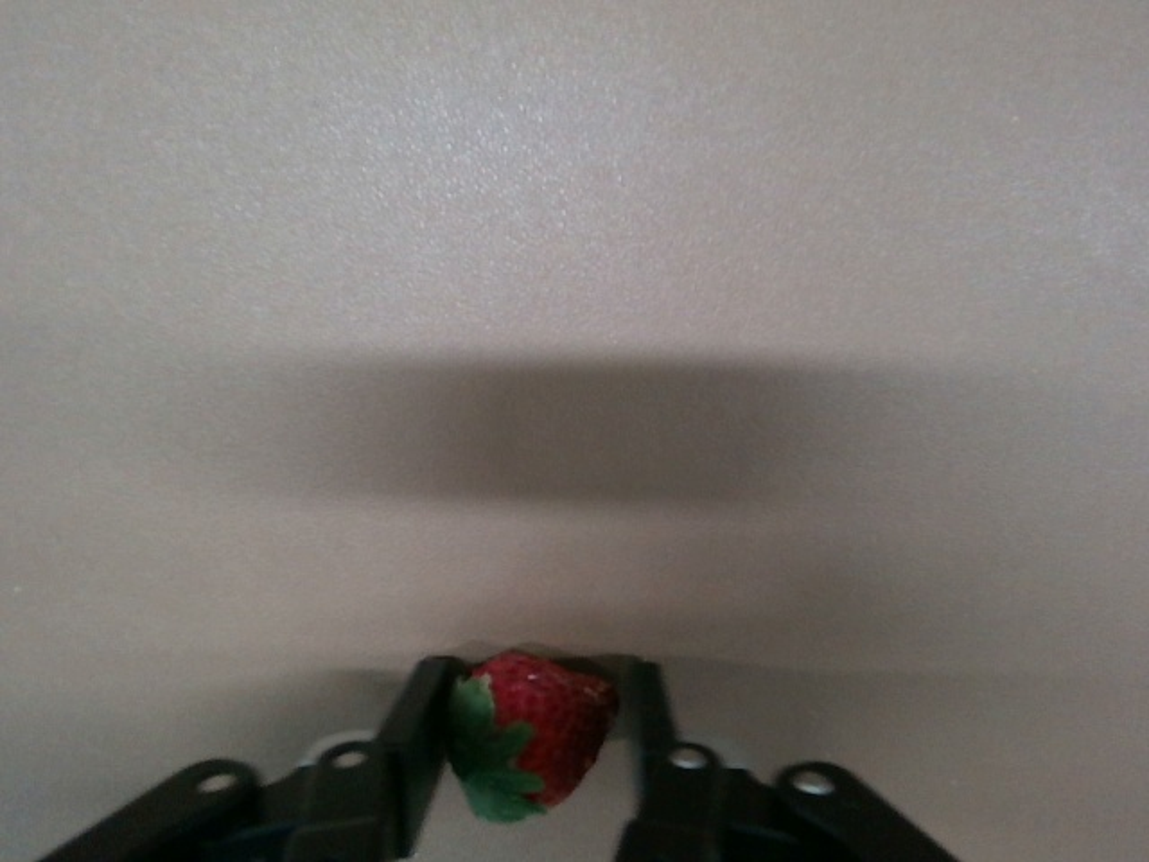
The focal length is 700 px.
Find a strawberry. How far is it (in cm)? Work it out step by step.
Pixel: (532, 719)
Endpoints: (495, 820), (548, 661)
Span in pixels = √((548 - 495)² + (820 - 661)²) = 168 px
Actual span ≈ 3.3 cm
Depth = focal length · actual span / span in pixels = 700 · 3.3 / 168 = 13.8 cm
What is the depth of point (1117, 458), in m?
0.14
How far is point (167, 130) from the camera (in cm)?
12.9
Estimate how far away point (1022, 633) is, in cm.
15.3
